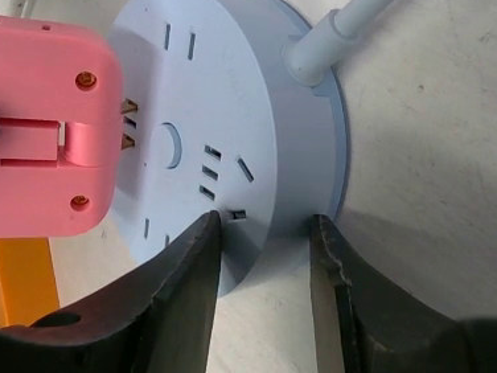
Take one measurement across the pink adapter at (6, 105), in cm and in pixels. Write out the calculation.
True size ≈ 6.6 cm
Endpoints: (6, 17), (6, 237)
Size in the image = 237 - 17 = 220 px
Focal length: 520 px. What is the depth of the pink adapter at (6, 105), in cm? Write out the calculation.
Distance = focal length · true size / size in the image = 520 · 6.6 / 220 = 15.6 cm
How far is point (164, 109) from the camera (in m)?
0.161
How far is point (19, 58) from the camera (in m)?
0.138
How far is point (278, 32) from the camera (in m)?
0.142
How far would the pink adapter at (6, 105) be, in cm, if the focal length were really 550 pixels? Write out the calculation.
Distance = focal length · true size / size in the image = 550 · 6.6 / 220 = 16.5 cm
